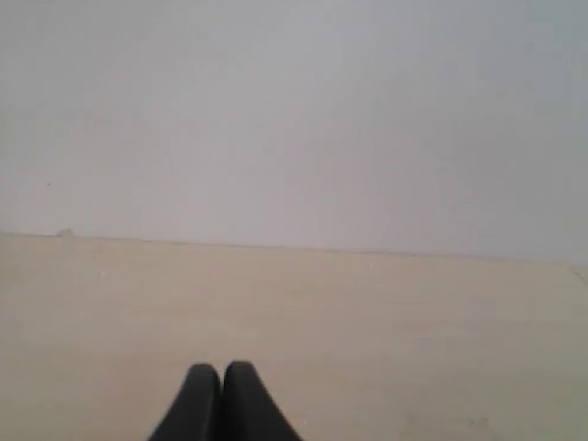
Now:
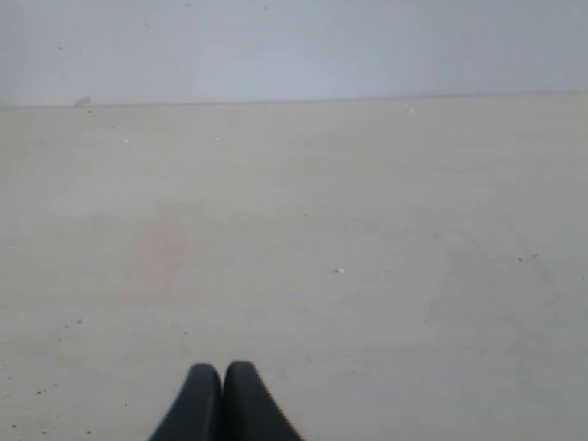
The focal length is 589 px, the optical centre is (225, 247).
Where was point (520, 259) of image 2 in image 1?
[471, 418]
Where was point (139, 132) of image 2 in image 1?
[117, 264]
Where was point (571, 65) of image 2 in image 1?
[515, 233]
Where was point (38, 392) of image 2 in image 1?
out of view
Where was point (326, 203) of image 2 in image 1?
[291, 348]
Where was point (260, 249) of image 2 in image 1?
hidden
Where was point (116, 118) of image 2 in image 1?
[96, 249]
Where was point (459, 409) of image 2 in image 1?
out of view
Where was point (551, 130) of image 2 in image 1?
[498, 291]
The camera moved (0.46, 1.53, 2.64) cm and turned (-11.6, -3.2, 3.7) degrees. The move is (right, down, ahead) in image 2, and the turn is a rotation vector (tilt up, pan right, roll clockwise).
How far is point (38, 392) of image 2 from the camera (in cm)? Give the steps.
In image 1: out of view, so can't triangulate
Depth by eye ≈ 34.6 cm
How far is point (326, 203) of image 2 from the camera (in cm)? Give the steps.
In image 1: (291, 348)
Lens distortion: small
With the camera's turn undone = (291, 348) rotated by (11.6, 3.2, -3.7) degrees = (326, 223)
Shift in y = 223 - 203 = 20 px
Pixels from centre = 223 - 247 = -24 px
Depth = (focal length · move down - pixels from centre · move ahead) / shift = (589 · 1.53 - (-24) · 2.64) / 20 = (901.17 - (-63.36)) / 20 = 964.53 / 20 = 48.2 cm
